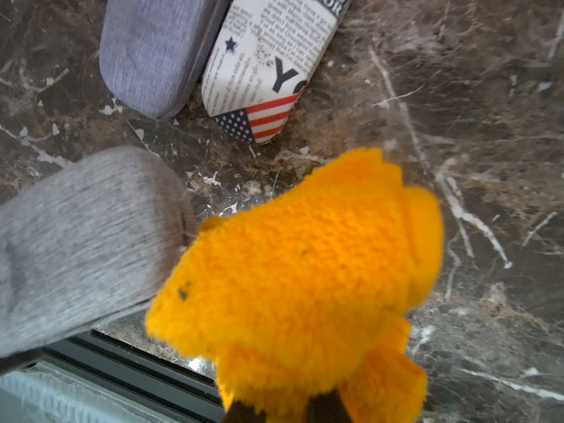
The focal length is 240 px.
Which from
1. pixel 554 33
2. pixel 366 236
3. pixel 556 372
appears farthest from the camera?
pixel 556 372

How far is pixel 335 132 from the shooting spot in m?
0.175

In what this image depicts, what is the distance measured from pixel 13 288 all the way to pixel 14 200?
0.112 feet

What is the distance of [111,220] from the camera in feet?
0.277

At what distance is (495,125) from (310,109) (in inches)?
4.84

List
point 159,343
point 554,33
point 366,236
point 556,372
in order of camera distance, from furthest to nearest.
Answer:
point 159,343 → point 556,372 → point 554,33 → point 366,236

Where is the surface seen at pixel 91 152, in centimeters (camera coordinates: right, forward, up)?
(-17.8, 22.4, 5.2)

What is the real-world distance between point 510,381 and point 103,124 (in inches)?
15.48

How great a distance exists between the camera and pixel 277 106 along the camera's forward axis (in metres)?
0.154

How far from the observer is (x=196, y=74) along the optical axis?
180mm

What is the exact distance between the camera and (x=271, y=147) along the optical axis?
0.187 metres

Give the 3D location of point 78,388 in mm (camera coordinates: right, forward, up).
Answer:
(-238, 282, -193)

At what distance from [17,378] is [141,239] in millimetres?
403

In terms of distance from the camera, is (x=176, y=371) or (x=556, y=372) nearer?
(x=556, y=372)

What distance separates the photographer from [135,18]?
0.154 m

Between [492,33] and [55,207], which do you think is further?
[492,33]

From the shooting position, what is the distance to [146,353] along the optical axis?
25.7 cm

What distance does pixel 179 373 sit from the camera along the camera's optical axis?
0.822 feet

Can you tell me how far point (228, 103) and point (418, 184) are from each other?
14.3 cm

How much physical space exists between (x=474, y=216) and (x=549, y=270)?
0.061 meters

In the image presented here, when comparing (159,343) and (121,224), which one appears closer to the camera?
(121,224)

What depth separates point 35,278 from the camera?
0.295 ft

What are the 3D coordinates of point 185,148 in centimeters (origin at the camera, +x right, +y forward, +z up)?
(-8.2, 20.3, 5.0)
